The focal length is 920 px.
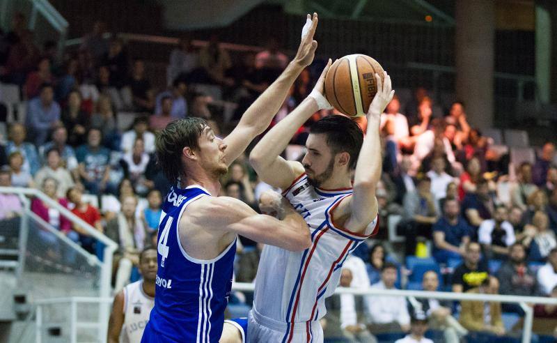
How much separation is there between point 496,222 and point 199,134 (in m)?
8.28

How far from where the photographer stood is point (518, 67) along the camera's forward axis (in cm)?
1861

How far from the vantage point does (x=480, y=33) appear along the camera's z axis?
1709 cm

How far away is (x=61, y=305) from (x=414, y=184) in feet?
18.8

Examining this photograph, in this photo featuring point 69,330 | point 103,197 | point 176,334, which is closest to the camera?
point 176,334

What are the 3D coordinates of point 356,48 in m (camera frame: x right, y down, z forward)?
(1.53, -2.41, 17.97)

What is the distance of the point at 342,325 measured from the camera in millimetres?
7406

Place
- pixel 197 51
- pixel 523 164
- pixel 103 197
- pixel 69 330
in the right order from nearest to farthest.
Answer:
1. pixel 69 330
2. pixel 103 197
3. pixel 523 164
4. pixel 197 51

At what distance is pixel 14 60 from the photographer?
13.5m

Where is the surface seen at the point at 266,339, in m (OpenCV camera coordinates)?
(-0.06, 0.84, 4.58)

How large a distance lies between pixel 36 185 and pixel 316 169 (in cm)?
684

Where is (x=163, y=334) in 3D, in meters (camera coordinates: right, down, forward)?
(-0.53, 0.75, 4.24)

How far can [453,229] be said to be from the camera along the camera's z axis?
11758 millimetres

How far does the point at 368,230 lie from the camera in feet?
14.5

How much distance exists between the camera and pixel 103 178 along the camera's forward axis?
11.4 m

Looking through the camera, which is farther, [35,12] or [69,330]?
[35,12]

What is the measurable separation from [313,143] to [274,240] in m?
0.58

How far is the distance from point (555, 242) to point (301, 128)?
3811 millimetres

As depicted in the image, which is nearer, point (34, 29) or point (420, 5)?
point (34, 29)

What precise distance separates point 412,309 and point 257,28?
12206 millimetres

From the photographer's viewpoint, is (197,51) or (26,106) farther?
(197,51)

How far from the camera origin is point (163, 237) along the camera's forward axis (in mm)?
4297

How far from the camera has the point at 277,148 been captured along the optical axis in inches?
171
